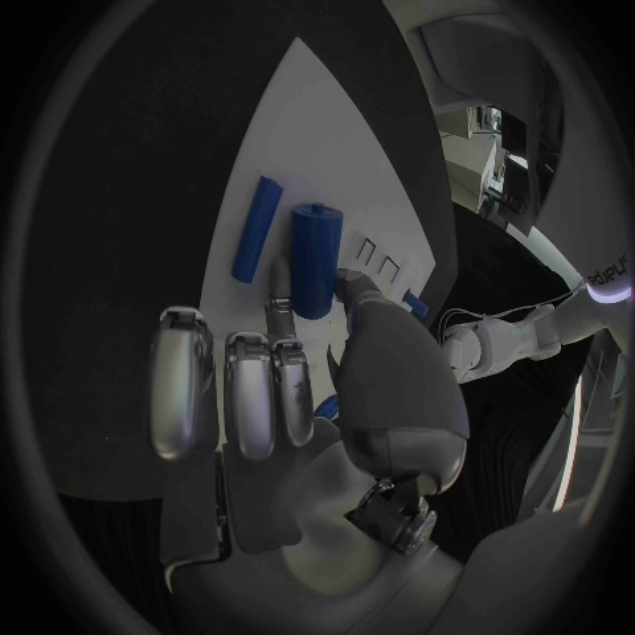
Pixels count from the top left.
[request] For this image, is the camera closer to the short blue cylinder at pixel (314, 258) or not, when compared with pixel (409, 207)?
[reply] Yes.
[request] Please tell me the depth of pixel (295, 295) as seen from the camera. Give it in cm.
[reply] 12.5 cm.
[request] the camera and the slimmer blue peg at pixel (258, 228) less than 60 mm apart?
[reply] No.
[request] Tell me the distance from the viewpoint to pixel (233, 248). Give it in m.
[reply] 0.101 m.
